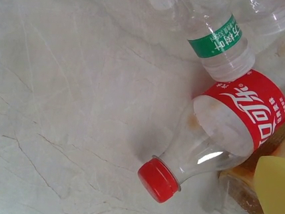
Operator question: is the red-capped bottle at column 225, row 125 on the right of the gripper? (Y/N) Y
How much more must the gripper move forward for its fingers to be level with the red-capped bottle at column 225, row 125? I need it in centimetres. 9.0 centimetres
